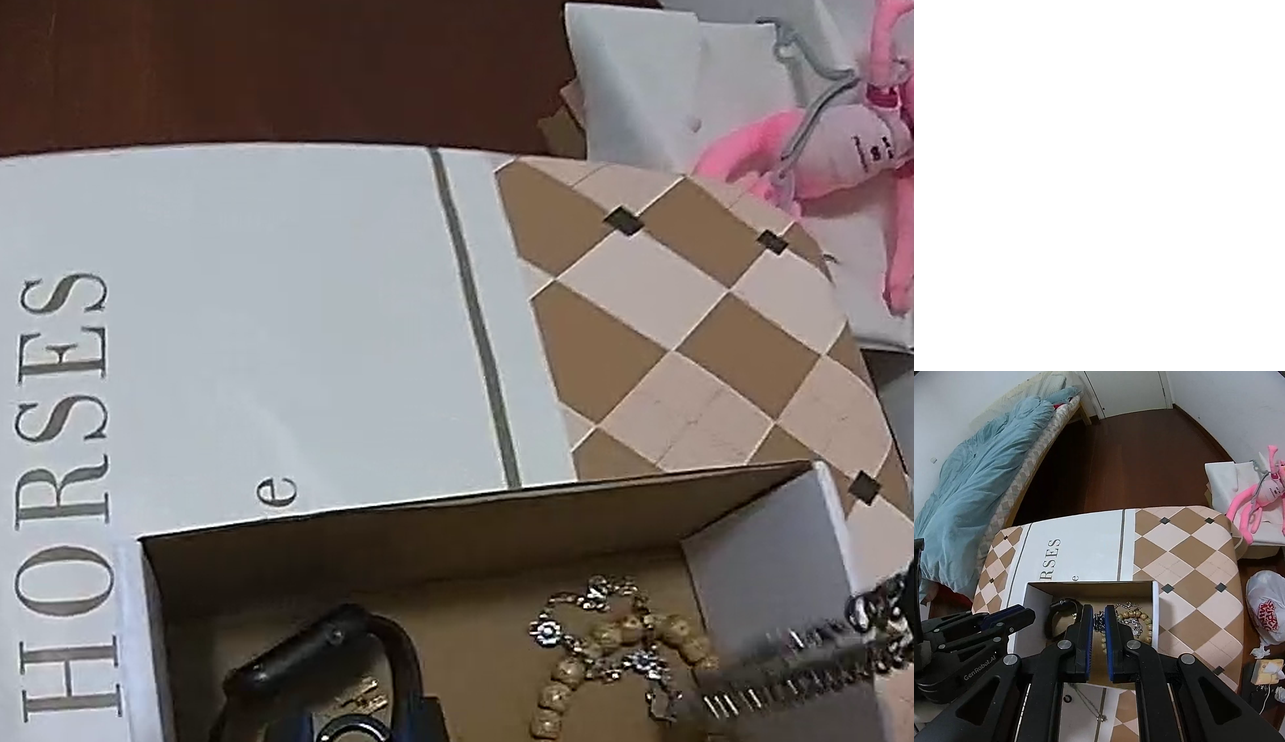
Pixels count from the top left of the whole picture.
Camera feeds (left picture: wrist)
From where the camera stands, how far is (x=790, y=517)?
0.215m

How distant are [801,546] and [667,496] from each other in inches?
1.81

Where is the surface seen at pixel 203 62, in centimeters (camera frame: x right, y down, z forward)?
(-30.4, -40.1, 93.1)

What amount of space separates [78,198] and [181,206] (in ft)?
0.124

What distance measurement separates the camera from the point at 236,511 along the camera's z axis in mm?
226

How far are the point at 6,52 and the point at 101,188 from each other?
0.816 metres

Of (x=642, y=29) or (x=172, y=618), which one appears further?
(x=642, y=29)

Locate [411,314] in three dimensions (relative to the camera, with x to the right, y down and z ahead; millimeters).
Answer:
(-15, -19, 277)

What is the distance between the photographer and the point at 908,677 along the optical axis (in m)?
0.272

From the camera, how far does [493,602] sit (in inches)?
9.20

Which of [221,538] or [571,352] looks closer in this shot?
[221,538]

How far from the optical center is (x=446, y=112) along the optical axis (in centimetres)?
100.4

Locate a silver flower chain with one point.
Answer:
(547, 631)

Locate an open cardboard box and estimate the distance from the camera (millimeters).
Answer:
(801,540), 211 millimeters

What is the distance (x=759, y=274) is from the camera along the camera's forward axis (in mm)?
346

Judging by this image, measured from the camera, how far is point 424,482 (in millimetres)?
248

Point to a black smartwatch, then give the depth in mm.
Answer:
(310, 658), 180 mm

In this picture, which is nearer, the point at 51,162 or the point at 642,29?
the point at 51,162

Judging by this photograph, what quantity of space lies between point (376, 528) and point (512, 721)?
0.087 m

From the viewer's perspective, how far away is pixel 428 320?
0.278m
